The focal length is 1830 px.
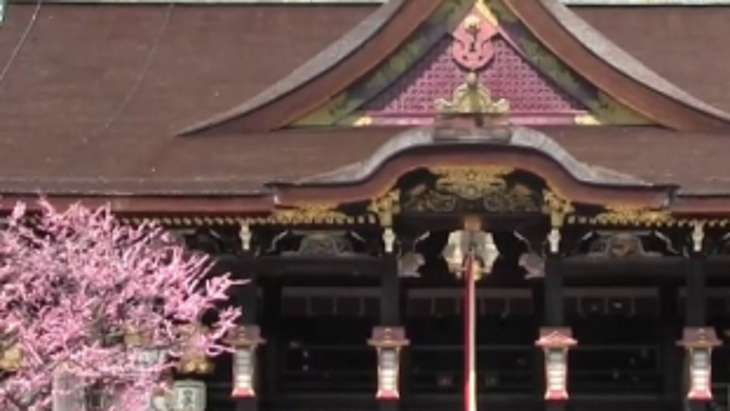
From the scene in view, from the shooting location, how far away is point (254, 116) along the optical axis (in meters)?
25.5

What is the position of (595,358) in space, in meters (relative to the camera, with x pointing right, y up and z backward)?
(3.23, -2.14, -25.53)

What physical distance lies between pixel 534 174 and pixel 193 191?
4.30 metres

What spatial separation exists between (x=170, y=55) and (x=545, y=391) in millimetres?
8615

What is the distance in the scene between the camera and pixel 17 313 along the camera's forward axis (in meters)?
18.1

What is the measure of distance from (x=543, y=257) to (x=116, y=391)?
21.9 feet

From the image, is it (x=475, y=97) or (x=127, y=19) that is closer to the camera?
(x=475, y=97)

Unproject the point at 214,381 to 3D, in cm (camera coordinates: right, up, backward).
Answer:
(-208, -244, -2557)

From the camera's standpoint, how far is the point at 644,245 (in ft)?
79.3

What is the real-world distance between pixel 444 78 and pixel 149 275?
19.6 feet

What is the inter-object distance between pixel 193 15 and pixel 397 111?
570 centimetres

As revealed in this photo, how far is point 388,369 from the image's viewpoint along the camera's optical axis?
2316cm

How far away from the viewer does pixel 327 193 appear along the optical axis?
22651 millimetres

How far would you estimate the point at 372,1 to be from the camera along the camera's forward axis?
29494 millimetres

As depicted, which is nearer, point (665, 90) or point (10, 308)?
point (10, 308)

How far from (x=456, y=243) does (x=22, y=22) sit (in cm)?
960

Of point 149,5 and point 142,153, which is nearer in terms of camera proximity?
point 142,153

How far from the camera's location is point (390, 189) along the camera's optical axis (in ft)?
74.8

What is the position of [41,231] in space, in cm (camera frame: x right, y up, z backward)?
(-409, -32, -2340)

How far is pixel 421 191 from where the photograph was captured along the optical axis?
23.3 metres

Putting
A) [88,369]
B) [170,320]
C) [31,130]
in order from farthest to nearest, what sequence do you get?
[31,130], [170,320], [88,369]

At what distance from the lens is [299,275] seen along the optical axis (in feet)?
82.7

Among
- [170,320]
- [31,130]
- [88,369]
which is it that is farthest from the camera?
[31,130]
